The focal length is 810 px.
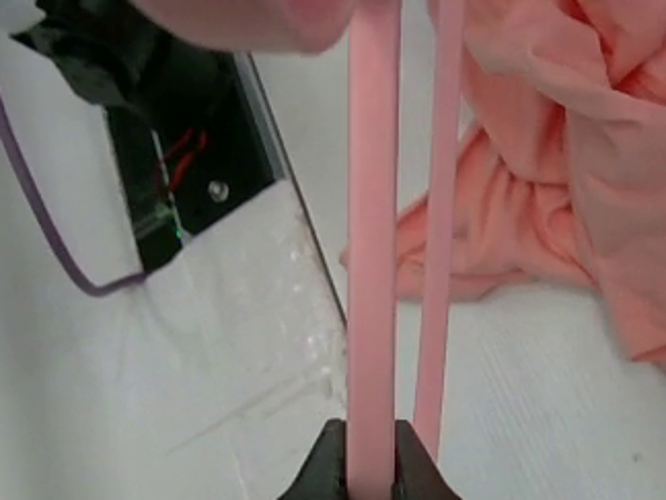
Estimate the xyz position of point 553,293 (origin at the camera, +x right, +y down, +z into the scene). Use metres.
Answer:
(0.115, 0.023, 0.414)

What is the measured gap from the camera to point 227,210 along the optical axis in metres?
0.531

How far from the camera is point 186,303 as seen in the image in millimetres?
528

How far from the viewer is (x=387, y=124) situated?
0.120 m

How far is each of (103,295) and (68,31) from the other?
18.1 cm

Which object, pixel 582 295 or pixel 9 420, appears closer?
pixel 582 295

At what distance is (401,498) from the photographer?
0.342 ft

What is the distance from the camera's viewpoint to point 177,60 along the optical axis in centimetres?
51.8

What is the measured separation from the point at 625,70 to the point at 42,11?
0.292 metres

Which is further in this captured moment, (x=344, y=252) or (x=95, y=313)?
(x=95, y=313)

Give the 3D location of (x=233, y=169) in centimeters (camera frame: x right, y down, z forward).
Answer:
(-6.4, -5.1, 53.9)

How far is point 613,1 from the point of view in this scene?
0.323 meters

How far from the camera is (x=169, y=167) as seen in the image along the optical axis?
56.6 centimetres

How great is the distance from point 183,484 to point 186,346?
86 mm

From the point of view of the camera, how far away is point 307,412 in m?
0.456

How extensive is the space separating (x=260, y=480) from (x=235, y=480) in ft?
0.057

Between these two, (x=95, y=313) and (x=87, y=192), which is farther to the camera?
(x=87, y=192)

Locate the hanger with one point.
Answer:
(371, 223)
